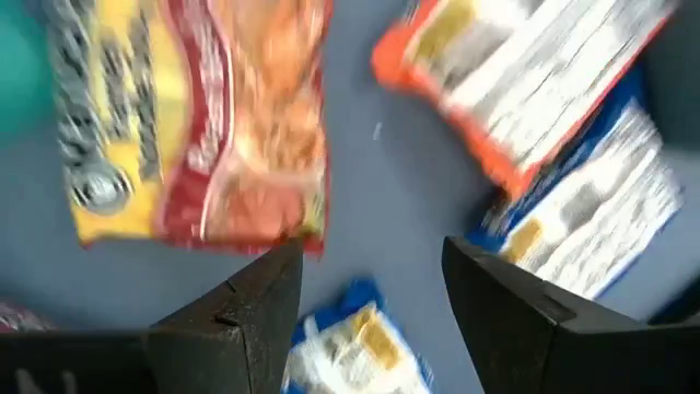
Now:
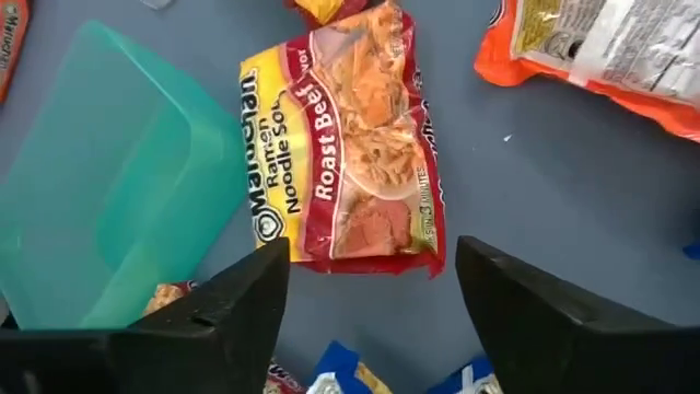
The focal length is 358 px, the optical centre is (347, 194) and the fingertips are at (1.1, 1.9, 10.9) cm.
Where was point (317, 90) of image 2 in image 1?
[210, 31]
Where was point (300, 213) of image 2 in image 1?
[160, 180]
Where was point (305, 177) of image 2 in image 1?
[175, 138]
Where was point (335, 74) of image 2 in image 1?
[239, 20]
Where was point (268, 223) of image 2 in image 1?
[100, 184]
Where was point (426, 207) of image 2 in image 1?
[320, 196]
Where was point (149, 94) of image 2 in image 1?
out of view
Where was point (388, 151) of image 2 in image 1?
[288, 131]
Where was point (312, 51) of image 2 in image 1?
out of view
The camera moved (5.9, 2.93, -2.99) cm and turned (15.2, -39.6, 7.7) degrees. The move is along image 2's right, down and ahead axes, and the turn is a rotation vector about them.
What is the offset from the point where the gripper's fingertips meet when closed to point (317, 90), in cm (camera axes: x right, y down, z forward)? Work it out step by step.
In image 1: (210, 31)
Lens distortion: small
With the camera's turn undone = (210, 31) rotated by (-15.2, 39.6, -7.7) degrees = (456, 142)
Disparity in x = 456 - 317 = 139 px
Pixels from centre = 456 - 347 = 109 px
Depth = (focal length · move right - pixels from centre · move ahead) / disparity = (358 · 5.9 - 109 · (-2.99)) / 139 = (2112.2 - (-325.91)) / 139 = 2438.11 / 139 = 17.5 cm
Right of the camera = (x - centre x) · depth / focal length = (317 - 347) · 17.5 / 358 = -1.5 cm
Down from the camera = (y - centre y) · depth / focal length = (90 - 194) · 17.5 / 358 = -5.1 cm
Offset = (right, down, depth) - fingertips = (-1.5, -5.1, 17.5) - (1.1, 1.9, 10.9) = (-2.6, -7.0, 6.6) cm
Between the fingers? no
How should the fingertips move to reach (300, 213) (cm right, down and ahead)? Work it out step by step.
In image 1: (160, 180)
Lens distortion: small
With the camera's turn undone = (160, 180) rotated by (-15.2, 39.6, -7.7) degrees = (429, 284)
Disparity in x = 429 - 300 = 129 px
Pixels from centre = 429 - 347 = 82 px
Depth = (focal length · move right - pixels from centre · move ahead) / disparity = (358 · 5.9 - 82 · (-2.99)) / 129 = (2112.2 - (-245.18)) / 129 = 2357.38 / 129 = 18.3 cm
Right of the camera = (x - centre x) · depth / focal length = (300 - 347) · 18.3 / 358 = -2.4 cm
Down from the camera = (y - centre y) · depth / focal length = (213 - 194) · 18.3 / 358 = 1.0 cm
Offset = (right, down, depth) - fingertips = (-2.4, 1.0, 18.3) - (1.1, 1.9, 10.9) = (-3.5, -0.9, 7.4) cm
Between the fingers? no
